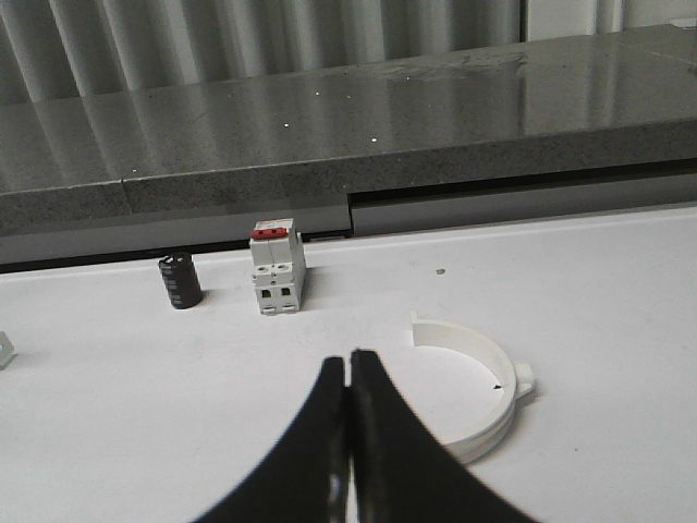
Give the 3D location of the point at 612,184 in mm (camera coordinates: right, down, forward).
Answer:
(279, -67, 563)

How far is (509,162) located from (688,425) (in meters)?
0.297

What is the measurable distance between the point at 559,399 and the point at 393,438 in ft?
1.020

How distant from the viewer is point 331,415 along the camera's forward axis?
8.8 cm

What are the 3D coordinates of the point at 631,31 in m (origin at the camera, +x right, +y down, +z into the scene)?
(0.533, -0.405, 1.007)

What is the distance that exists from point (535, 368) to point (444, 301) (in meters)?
0.106

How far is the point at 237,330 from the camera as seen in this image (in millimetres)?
465

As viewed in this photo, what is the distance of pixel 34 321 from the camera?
0.518m

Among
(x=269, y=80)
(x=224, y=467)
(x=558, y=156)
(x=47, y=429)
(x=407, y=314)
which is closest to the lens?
(x=224, y=467)

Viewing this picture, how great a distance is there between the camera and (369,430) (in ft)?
0.288

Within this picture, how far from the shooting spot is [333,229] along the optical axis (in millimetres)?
590

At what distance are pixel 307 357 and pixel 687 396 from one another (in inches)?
10.17

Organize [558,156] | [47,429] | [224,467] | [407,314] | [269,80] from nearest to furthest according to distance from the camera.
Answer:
1. [224,467]
2. [47,429]
3. [407,314]
4. [558,156]
5. [269,80]

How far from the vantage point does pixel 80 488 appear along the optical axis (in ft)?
1.098

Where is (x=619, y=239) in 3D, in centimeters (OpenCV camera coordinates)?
(26.7, -0.9, 52.6)

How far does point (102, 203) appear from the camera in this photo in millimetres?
563

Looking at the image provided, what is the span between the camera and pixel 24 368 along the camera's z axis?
1.487ft

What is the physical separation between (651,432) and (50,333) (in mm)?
486

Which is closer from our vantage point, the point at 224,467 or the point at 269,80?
the point at 224,467

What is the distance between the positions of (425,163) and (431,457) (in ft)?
1.607

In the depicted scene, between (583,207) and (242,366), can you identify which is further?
(583,207)

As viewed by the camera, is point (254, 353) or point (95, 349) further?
point (95, 349)

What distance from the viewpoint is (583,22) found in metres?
1.013
